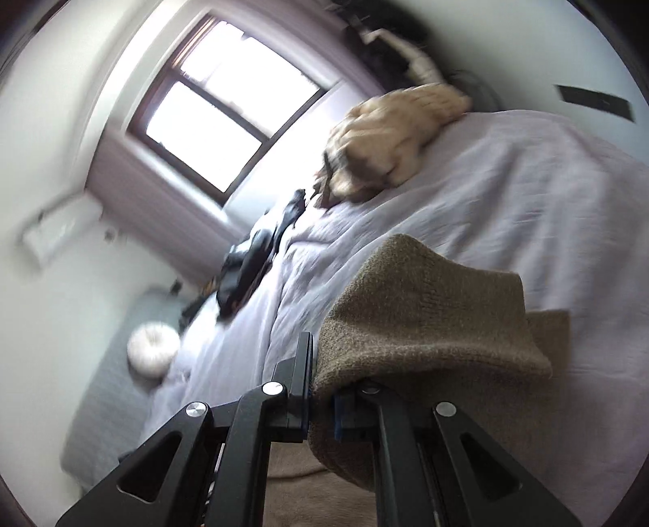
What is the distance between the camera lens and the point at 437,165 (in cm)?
42.4

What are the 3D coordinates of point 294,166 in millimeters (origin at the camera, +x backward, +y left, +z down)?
(-1723, 170, -816)

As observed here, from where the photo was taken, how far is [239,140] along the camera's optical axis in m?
1.752

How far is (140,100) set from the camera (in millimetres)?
1376

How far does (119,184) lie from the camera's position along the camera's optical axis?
1.597 metres

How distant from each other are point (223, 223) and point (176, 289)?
2.811 ft

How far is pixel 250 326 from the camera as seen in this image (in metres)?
0.697

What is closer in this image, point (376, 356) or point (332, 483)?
point (376, 356)

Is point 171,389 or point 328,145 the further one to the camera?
point 171,389

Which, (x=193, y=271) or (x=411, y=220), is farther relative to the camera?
(x=193, y=271)

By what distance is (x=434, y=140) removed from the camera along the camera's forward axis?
0.483 m

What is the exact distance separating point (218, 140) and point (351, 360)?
2.192 meters

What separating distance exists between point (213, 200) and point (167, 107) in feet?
3.321

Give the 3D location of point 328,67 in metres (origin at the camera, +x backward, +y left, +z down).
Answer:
(-1.265, -0.076, -1.433)

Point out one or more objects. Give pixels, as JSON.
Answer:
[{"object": "sleeve", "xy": [426, 324]}]

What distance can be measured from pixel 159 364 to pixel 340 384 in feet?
5.088

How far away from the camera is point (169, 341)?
53.05 inches

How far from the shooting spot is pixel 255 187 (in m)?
1.837
